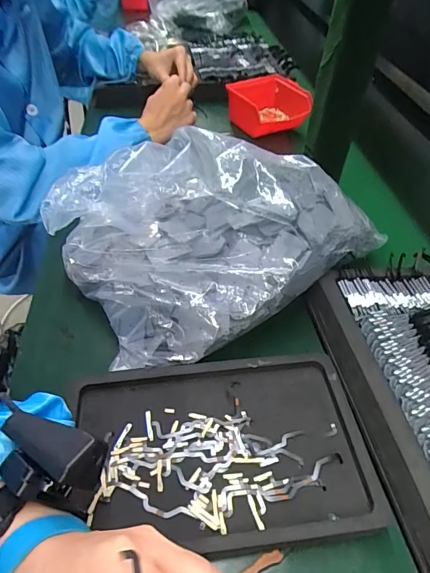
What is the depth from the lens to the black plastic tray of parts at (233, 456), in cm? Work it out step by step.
Edge pixels: (87, 516), (380, 484)
Physical span parallel to the image plane ~ 25.1 cm
Apparent span = sqrt((380 - 87)**2 + (516 - 484)**2) = 295 px
Focal length ~ 410 px
Depth = focal length * physical span / apparent span = 410 * 25.1 / 295 = 34.9 cm
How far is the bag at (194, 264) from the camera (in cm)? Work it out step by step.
Edge pixels: (110, 366), (387, 237)
Physical span parallel to the image plane ~ 36.2 cm
Apparent span = sqrt((387 - 110)**2 + (366 - 237)**2) = 306 px
Depth = focal length * physical span / apparent span = 410 * 36.2 / 306 = 48.5 cm
